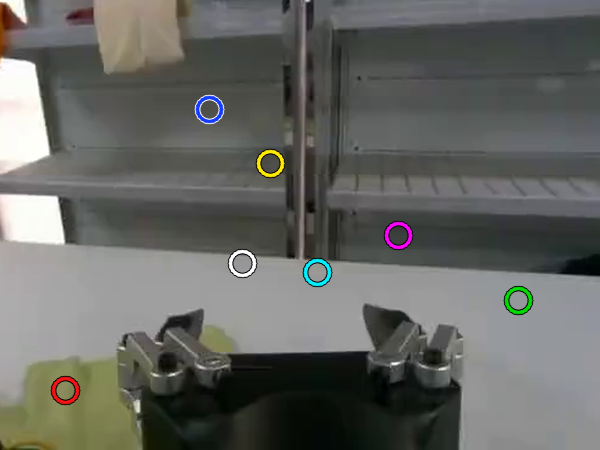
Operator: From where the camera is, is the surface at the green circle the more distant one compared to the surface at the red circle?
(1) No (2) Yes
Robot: 2
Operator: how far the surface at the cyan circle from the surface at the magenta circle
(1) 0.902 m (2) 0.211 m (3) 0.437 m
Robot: 1
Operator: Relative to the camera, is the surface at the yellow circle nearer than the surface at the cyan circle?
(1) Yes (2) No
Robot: 2
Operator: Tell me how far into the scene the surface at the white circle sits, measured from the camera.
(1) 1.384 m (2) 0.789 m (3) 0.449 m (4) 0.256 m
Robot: 3
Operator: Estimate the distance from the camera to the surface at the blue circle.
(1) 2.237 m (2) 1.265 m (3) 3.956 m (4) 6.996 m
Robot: 2
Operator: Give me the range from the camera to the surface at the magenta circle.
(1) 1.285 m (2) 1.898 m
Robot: 1
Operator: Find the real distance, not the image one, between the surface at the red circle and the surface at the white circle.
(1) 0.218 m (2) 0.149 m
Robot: 1
